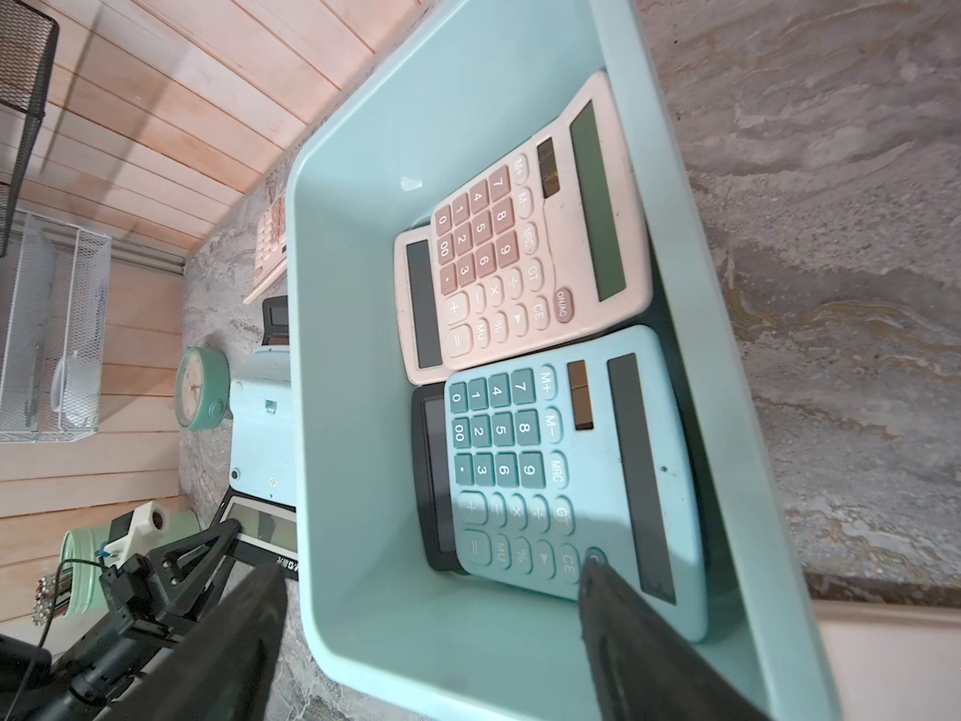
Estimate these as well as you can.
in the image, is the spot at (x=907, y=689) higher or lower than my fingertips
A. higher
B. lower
B. lower

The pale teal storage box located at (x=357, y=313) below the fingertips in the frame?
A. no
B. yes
A. no

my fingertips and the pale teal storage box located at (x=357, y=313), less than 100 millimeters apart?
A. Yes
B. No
B. No

